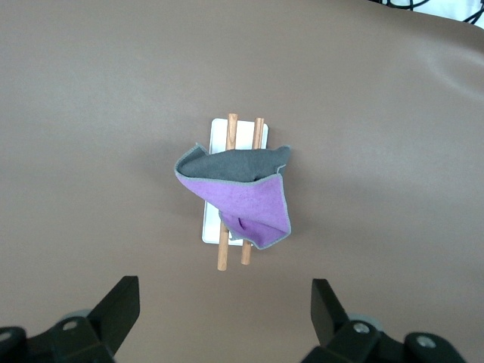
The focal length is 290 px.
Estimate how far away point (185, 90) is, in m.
0.547
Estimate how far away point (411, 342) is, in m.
0.096
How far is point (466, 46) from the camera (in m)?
0.569
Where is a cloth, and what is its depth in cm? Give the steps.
Pixel: (237, 181)
Edge pixels: (232, 237), (233, 150)
Size in the image = √((233 - 232)² + (237 - 150)²) = 87 px
True size ≈ 12.4 cm
Depth = focal length · true size / size in the image = 290 · 12.4 / 87 = 41.3 cm
